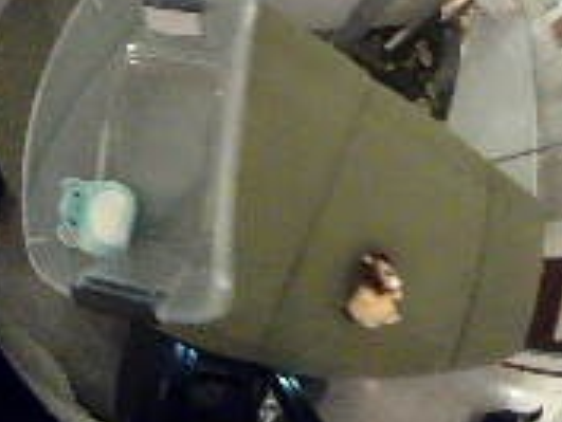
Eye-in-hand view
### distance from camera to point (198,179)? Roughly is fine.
About 45 centimeters.

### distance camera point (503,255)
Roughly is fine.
About 64 centimeters from the camera.

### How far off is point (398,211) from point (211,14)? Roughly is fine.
I'd say 58 centimeters.

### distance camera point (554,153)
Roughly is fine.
Roughly 126 centimeters from the viewpoint.

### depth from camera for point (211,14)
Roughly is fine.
The depth is 32 centimeters.

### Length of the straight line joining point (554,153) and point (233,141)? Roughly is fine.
I'd say 278 centimeters.

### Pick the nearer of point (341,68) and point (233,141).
Point (233,141) sits closer.

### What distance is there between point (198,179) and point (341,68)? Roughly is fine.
~42 centimeters

